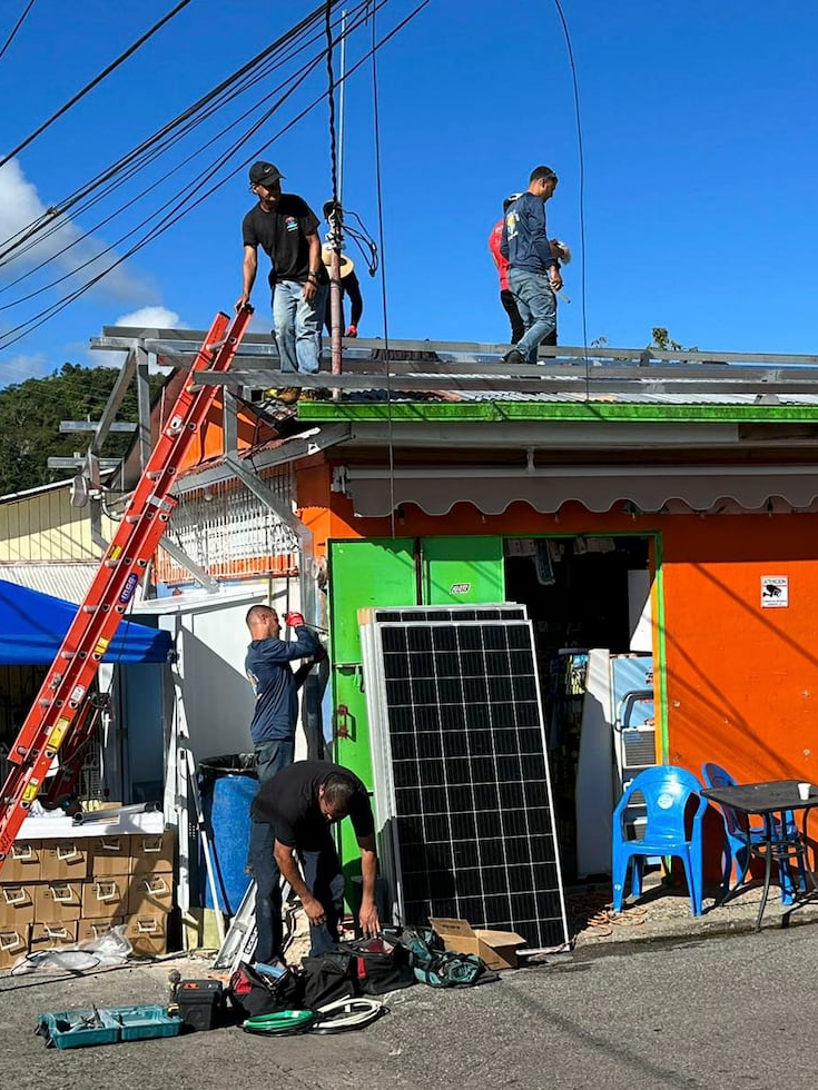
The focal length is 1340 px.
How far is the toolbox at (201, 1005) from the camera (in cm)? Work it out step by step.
Edges: (199, 979), (199, 1031)
Actual span ≈ 26.6 cm
Apparent span = 1031 - 979 = 52 px
Depth = focal length × actual span / apparent span = 1340 × 26.6 / 52 = 685.5 cm
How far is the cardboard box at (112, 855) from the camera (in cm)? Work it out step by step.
Edges: (108, 837), (108, 877)
Actual span ≈ 26.6 cm
Apparent span = 877 - 837 = 40 px
Depth = focal length × actual span / apparent span = 1340 × 26.6 / 40 = 891.1 cm
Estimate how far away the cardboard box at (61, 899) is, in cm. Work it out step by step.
Edges: (34, 902), (82, 902)
Actual span ≈ 30.5 cm
Apparent span = 82 - 34 = 48 px
Depth = focal length × actual span / apparent span = 1340 × 30.5 / 48 = 851.5 cm
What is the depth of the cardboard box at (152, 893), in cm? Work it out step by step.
Edges: (129, 893), (172, 893)
Actual span ≈ 29.3 cm
Apparent span = 172 - 129 = 43 px
Depth = focal length × actual span / apparent span = 1340 × 29.3 / 43 = 913.1 cm
